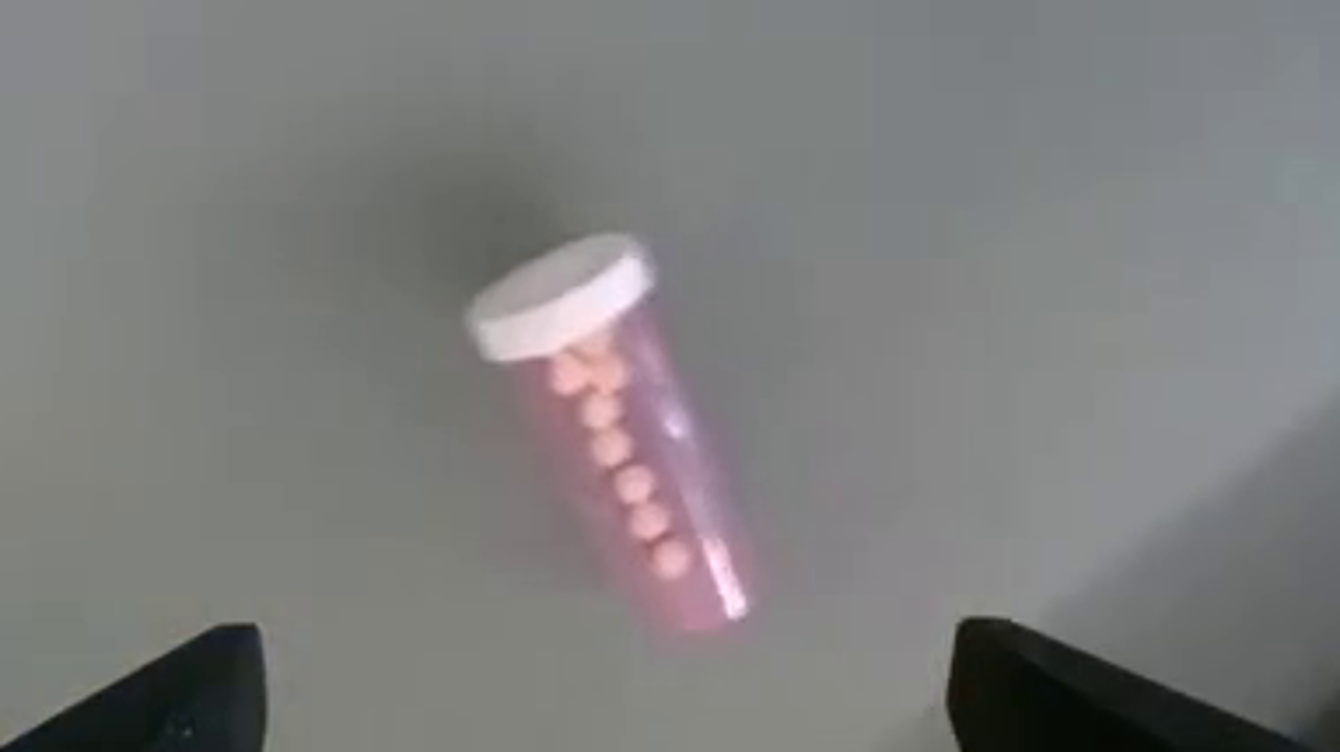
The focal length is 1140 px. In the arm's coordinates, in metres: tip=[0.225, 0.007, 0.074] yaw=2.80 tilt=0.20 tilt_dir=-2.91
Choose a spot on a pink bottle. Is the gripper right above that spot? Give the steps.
Pink bottle: at (617, 431)
Where the gripper would land: (517, 491)
Offset right in the picture ≈ 0.014 m
Offset up in the picture ≈ 0.010 m
Picture right, in the arm's axes = (cos(yaw), sin(yaw)) = (cos(2.80), sin(2.80)) = (-0.942, 0.335)
Picture up, in the arm's axes = (-sin(yaw), cos(yaw)) = (-0.335, -0.942)
Move = offset right × picture right + offset up × picture up = 0.014 × (-0.942, 0.335) + 0.010 × (-0.335, -0.942) = (-0.017, -0.005) m
Goal = tip + move = (0.225, 0.007) + (-0.017, -0.005) = (0.208, 0.002) m
Distance to move = √((-0.017)² + (-0.005)²) = 0.018 m
Lined up (within 0.02 m)? 0.018 < 0.02, so yes
